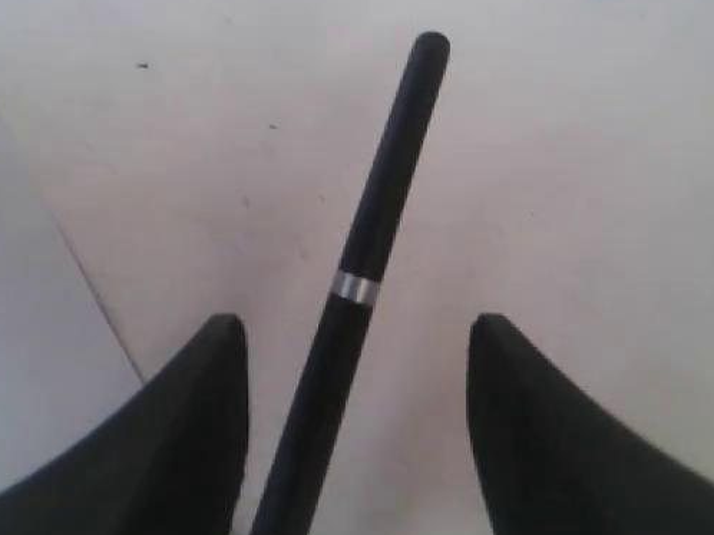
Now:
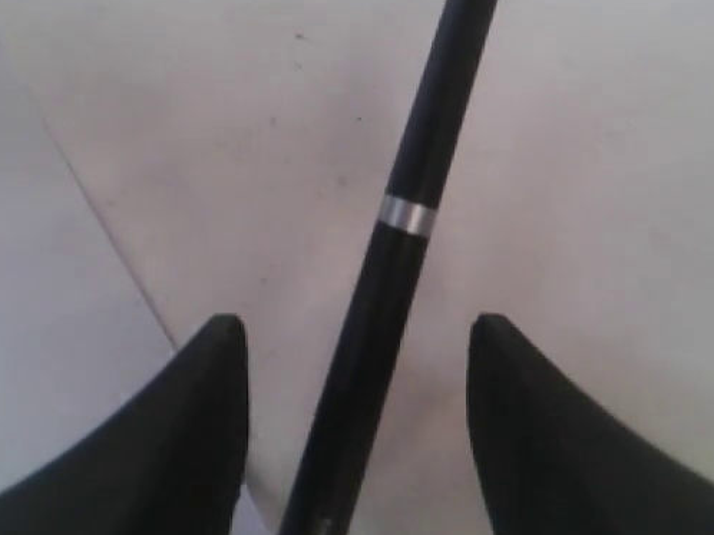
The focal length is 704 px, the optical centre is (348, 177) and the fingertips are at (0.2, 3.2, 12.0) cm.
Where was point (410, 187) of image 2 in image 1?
[358, 263]
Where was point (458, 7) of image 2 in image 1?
[399, 119]
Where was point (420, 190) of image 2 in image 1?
[367, 266]
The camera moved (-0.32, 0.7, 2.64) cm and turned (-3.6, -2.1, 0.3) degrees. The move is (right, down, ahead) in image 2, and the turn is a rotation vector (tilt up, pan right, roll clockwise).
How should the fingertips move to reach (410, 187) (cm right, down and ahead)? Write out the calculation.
Same point in image 1: (358, 263)
Lens distortion: small
Without the rotation = (358, 263) rotated by (3.6, 2.1, -0.3) degrees = (384, 218)
Shift in y = 218 - 187 = 31 px
Pixels from centre = 218 - 177 = 41 px
Depth = (focal length * move down - pixels from centre * move ahead) / shift = (704 * 0.7 - 41 * 2.64) / 31 = (492.8 - 108.24) / 31 = 384.56 / 31 = 12.4 cm
Right of the camera = (x - centre x) * depth / focal length = (410 - 348) * 12.4 / 704 = 1.1 cm
Down from the camera = (y - centre y) * depth / focal length = (187 - 177) * 12.4 / 704 = 0.2 cm
From the fingertips = (right, down, depth) - fingertips = (1.1, 0.2, 12.4) - (0.2, 3.2, 12.0) = (0.9, -3.0, 0.4) cm
Between the fingers? no
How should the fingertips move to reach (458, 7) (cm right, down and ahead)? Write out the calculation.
Same point in image 1: (399, 119)
Lens distortion: small
Without the rotation = (399, 119) rotated by (3.6, 2.1, -0.3) degrees = (425, 74)
Shift in y = 74 - 7 = 67 px
Pixels from centre = 74 - 177 = -103 px
Depth = (focal length * move down - pixels from centre * move ahead) / shift = (704 * 0.7 - (-103) * 2.64) / 67 = (492.8 - (-271.92)) / 67 = 764.72 / 67 = 11.4 cm
Right of the camera = (x - centre x) * depth / focal length = (458 - 348) * 11.4 / 704 = 1.8 cm
Down from the camera = (y - centre y) * depth / focal length = (7 - 177) * 11.4 / 704 = -2.8 cm
From the fingertips = (right, down, depth) - fingertips = (1.8, -2.8, 11.4) - (0.2, 3.2, 12.0) = (1.6, -6.0, -0.6) cm
Between the fingers? no
